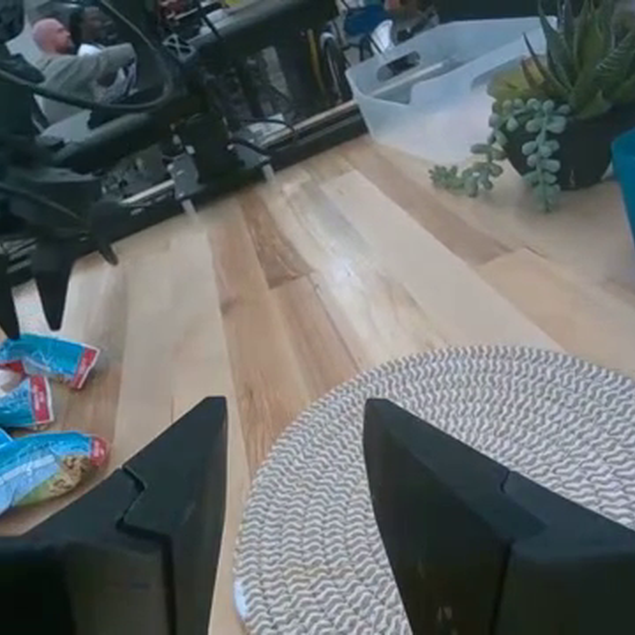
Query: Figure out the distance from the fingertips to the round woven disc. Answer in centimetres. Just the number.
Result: 19
